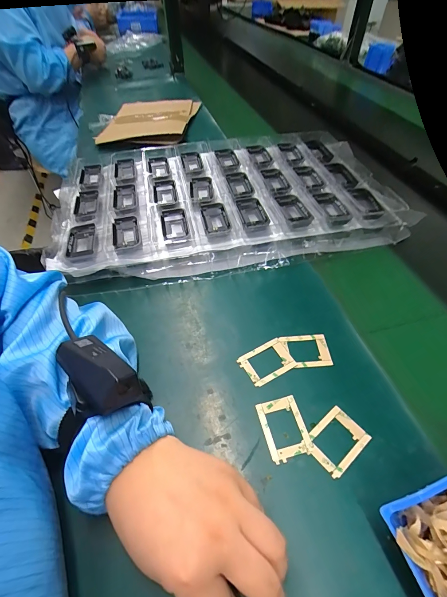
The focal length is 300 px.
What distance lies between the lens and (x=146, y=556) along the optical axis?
18.1cm

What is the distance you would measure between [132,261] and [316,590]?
367 mm

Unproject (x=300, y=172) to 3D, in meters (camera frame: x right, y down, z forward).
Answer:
(0.134, -0.218, 0.512)

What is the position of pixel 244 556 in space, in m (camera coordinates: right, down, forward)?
(0.013, 0.156, 0.179)

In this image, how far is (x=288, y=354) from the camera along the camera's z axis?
0.331m

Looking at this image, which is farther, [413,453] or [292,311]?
[292,311]

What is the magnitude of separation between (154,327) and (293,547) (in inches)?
9.93

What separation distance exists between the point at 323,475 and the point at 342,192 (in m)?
0.402

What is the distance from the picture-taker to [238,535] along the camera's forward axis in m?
0.182

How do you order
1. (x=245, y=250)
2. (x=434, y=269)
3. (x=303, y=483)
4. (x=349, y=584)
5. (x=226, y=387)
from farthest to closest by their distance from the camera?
(x=434, y=269), (x=245, y=250), (x=226, y=387), (x=303, y=483), (x=349, y=584)

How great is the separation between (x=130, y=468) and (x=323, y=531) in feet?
0.518

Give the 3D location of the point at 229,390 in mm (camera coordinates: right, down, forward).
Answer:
(6, 95, 308)

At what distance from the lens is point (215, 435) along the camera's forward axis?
0.922 ft

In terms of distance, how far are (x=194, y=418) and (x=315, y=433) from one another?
0.116 meters

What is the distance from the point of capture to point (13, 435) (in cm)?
19.7

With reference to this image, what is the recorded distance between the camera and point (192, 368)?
32.7 cm

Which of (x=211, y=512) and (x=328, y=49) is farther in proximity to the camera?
(x=328, y=49)

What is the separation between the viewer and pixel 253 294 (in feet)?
1.281

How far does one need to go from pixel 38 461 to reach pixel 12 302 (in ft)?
0.432

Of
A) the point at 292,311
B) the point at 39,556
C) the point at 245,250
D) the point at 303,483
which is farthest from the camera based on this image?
the point at 245,250

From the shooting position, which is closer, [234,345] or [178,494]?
[178,494]

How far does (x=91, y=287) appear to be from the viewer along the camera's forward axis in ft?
1.314

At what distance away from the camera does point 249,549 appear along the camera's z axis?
181mm
